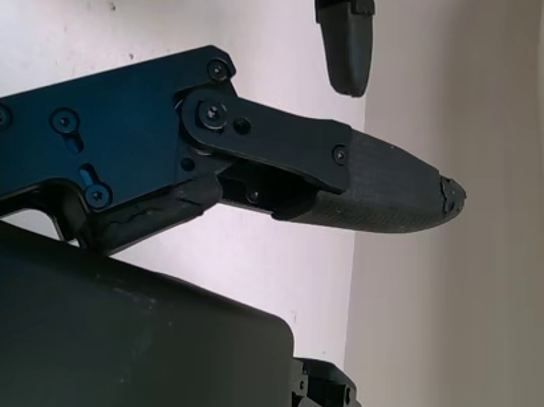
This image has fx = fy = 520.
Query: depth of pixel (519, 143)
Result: 31.6 in
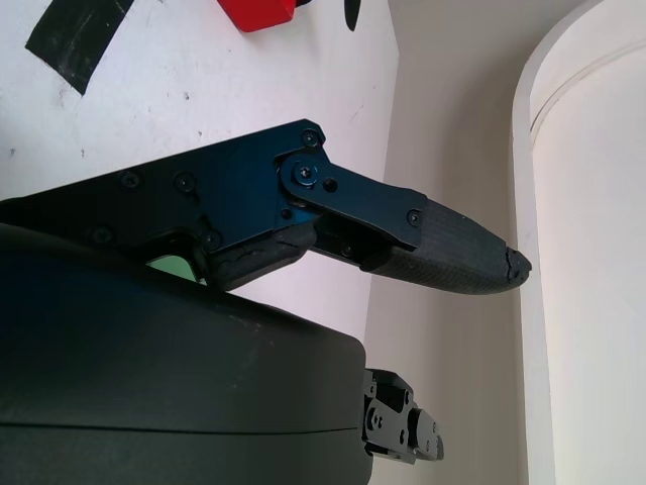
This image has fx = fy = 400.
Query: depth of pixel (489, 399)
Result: 25.8 in
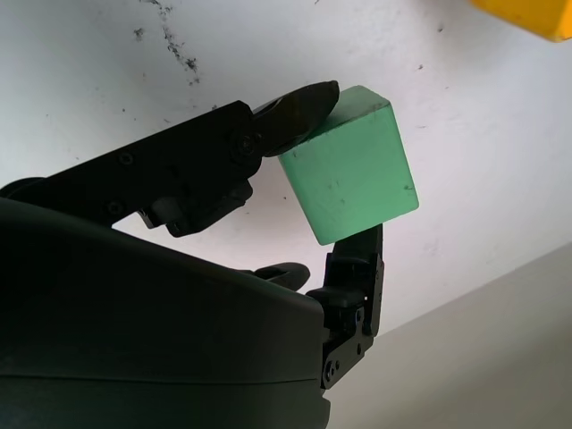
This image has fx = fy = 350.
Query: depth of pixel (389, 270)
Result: 17.5 in
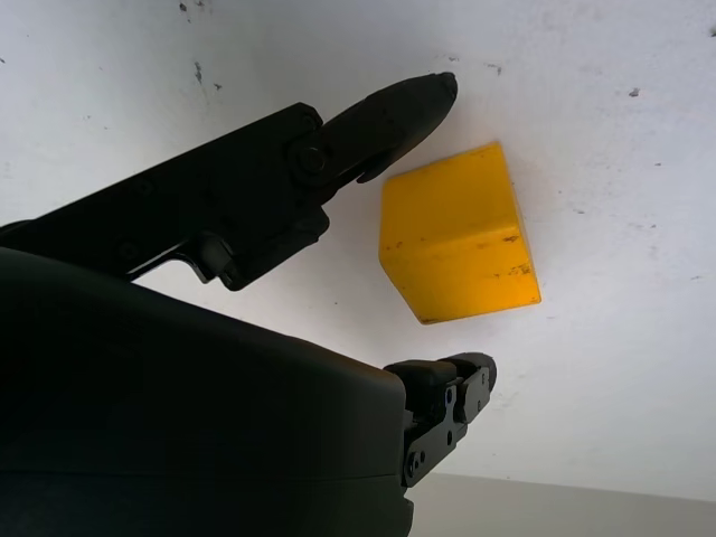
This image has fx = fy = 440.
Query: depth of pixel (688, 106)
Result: 6.0 in
